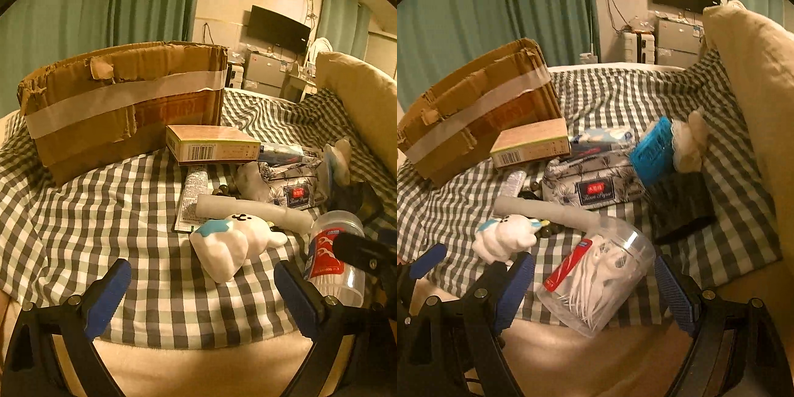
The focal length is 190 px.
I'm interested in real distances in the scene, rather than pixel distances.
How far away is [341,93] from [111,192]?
1.711 ft

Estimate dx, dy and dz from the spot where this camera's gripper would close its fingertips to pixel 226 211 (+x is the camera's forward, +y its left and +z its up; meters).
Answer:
(0.040, -0.023, 0.030)

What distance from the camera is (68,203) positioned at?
0.563ft

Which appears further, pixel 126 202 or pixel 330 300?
pixel 126 202

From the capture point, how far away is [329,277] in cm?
10.1

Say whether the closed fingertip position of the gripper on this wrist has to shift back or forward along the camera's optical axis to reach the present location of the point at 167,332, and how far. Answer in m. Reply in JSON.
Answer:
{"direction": "back", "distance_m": 0.024}

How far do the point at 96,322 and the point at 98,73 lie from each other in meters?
0.18

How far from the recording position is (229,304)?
12.6 centimetres

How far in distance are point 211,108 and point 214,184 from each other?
123 millimetres

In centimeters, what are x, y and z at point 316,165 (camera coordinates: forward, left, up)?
(21.0, -15.5, 4.5)

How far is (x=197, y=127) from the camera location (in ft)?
0.78

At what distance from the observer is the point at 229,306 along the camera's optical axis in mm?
125

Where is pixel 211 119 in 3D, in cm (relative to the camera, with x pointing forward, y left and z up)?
(27.6, -2.0, 12.3)

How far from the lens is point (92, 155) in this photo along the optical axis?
0.20 m

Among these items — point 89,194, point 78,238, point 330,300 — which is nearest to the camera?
point 330,300

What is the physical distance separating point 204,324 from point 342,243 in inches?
4.26

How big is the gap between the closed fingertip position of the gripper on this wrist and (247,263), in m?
0.05

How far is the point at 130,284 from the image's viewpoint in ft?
0.44

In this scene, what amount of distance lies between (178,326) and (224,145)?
18.1cm

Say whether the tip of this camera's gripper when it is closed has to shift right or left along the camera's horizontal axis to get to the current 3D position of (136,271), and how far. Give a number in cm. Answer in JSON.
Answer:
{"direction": "left", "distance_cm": 5.5}

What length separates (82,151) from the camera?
0.605ft

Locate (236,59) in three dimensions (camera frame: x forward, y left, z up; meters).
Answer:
(1.361, -0.336, 1.292)

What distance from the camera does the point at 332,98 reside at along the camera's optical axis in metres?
0.37

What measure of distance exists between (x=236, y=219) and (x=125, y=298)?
105 millimetres

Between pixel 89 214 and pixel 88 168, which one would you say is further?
pixel 88 168

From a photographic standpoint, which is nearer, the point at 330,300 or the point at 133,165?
the point at 330,300

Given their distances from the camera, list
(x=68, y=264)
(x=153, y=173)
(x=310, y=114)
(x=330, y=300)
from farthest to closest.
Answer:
(x=310, y=114), (x=153, y=173), (x=68, y=264), (x=330, y=300)
